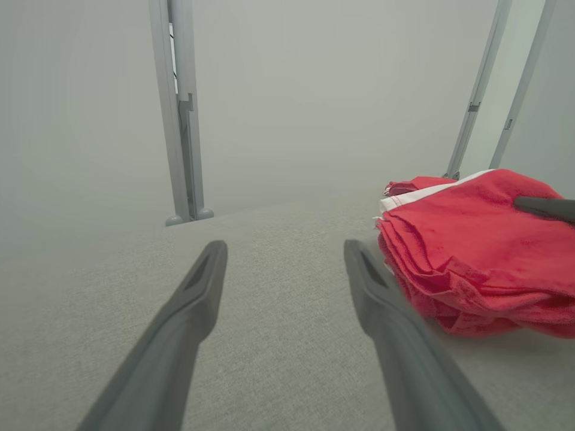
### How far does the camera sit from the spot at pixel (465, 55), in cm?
95.6 centimetres.

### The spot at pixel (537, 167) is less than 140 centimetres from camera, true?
Yep.

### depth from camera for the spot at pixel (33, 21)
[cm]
45.2 centimetres.

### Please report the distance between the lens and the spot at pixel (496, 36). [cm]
95.5 centimetres.

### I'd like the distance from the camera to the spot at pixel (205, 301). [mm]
75 millimetres.

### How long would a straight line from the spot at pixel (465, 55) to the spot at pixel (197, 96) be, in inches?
34.8 inches.

